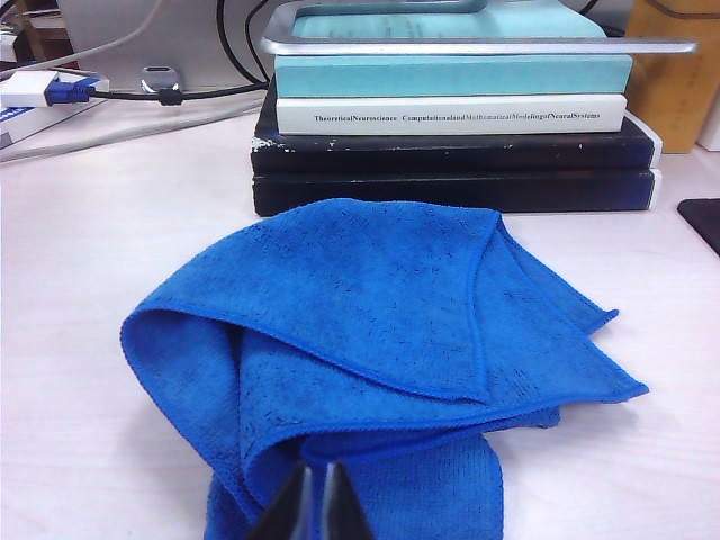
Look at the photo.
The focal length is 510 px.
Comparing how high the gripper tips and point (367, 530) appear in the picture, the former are higher.
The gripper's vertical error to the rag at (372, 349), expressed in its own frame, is 6.8 cm down.
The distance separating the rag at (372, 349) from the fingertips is 13.3 cm.
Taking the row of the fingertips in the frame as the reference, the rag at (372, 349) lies above it.
